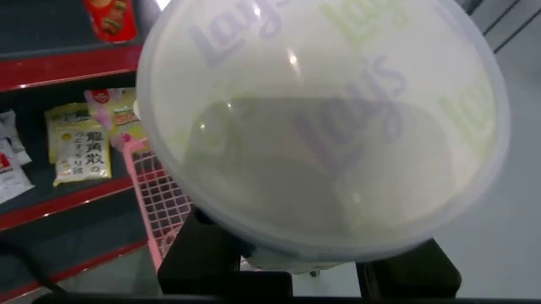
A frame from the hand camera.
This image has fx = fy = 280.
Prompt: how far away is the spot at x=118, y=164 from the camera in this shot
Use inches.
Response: It's 31.4 inches away.

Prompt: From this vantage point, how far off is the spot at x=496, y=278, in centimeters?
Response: 144.7 centimeters, roughly.

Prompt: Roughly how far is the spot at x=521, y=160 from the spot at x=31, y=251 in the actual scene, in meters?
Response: Somewhere around 2.794 meters.

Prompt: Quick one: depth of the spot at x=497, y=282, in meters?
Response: Maybe 1.441 meters.

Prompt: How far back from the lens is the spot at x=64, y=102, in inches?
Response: Estimated at 33.4 inches.

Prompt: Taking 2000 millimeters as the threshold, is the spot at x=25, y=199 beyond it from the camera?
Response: no

